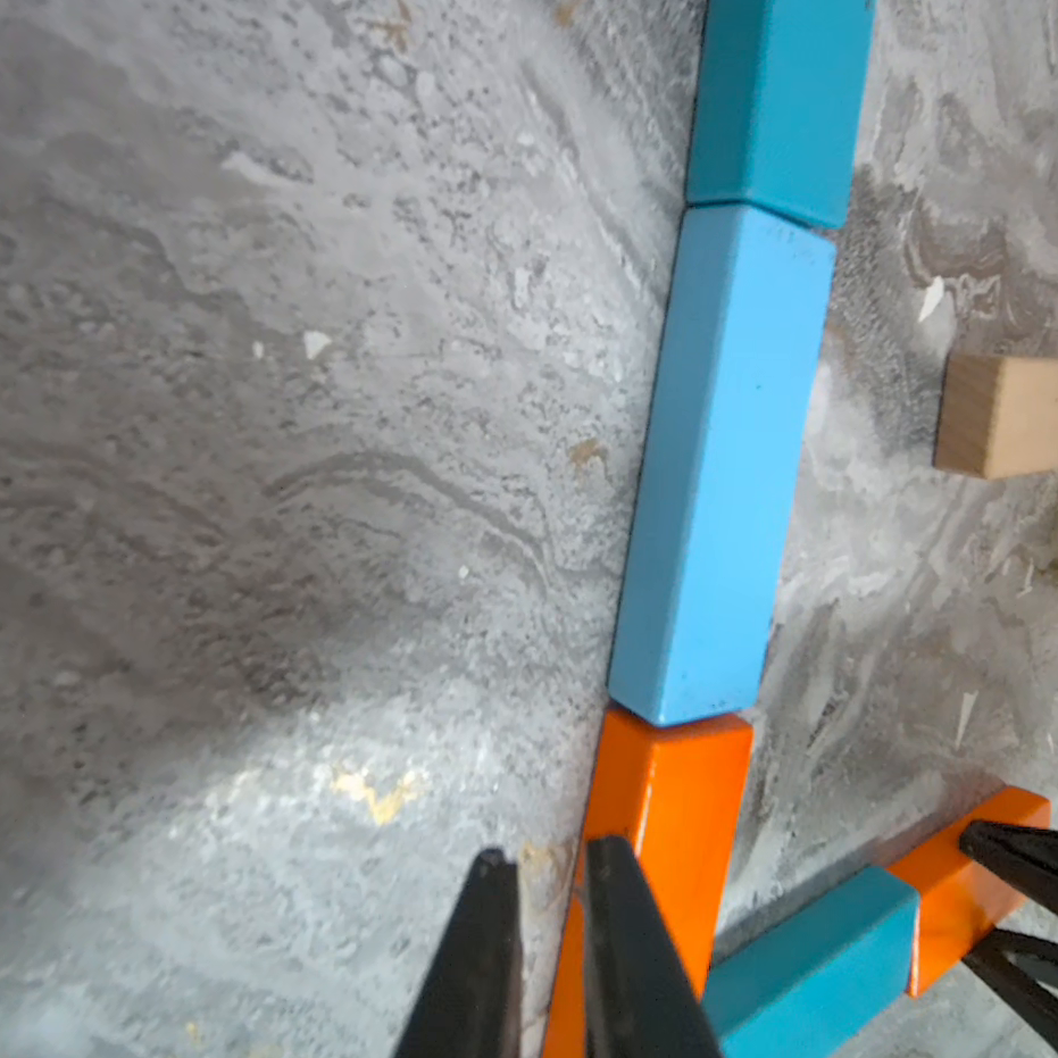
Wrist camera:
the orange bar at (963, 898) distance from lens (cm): 23.3
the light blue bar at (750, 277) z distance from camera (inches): 5.1
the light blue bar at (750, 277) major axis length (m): 0.086
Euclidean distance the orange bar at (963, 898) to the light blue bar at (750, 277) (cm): 20.9
